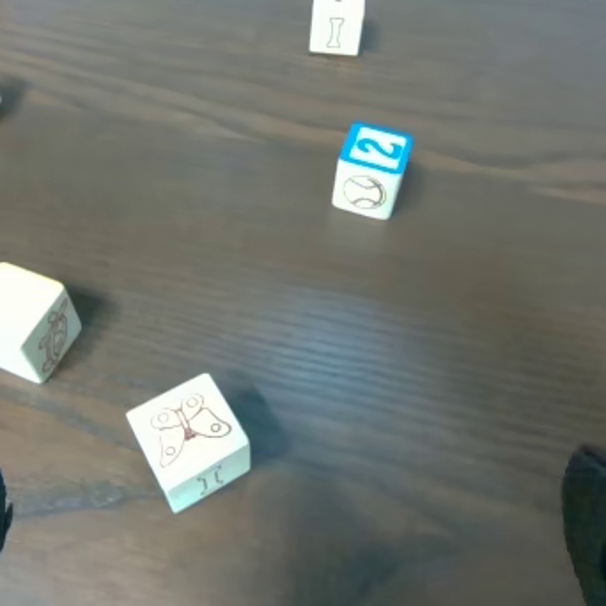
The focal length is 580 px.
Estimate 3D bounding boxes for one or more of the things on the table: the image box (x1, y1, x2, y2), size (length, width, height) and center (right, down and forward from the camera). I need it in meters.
small white cube: [126, 374, 250, 512], [0.031, 0.030, 0.029], [-0.037, 0.049, 0.194] m
small white cube: [333, 124, 413, 220], [0.029, 0.025, 0.035], [0.032, -0.060, 0.270] m

